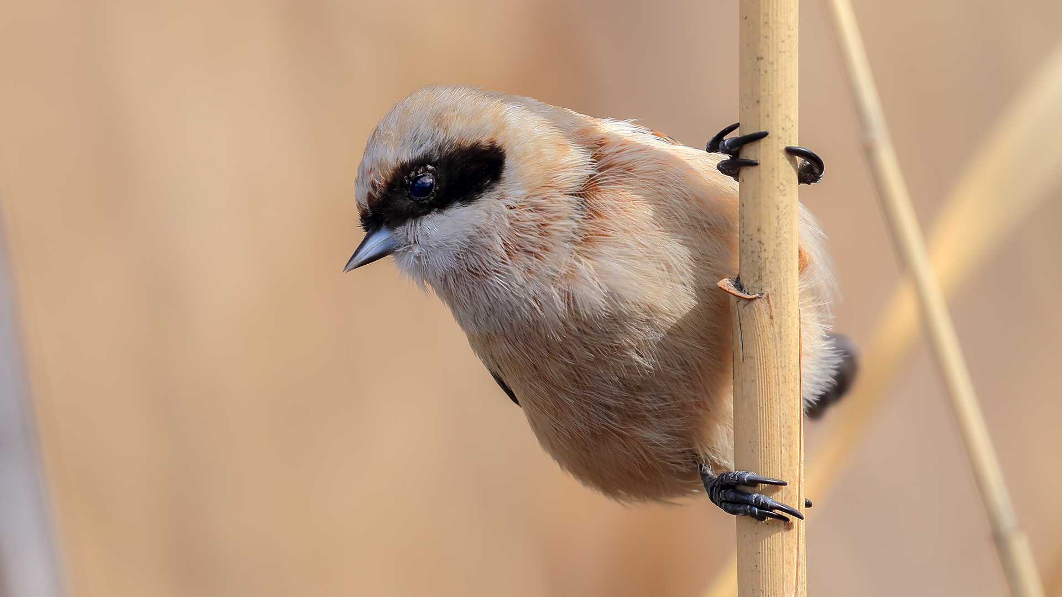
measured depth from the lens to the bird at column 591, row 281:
80mm.
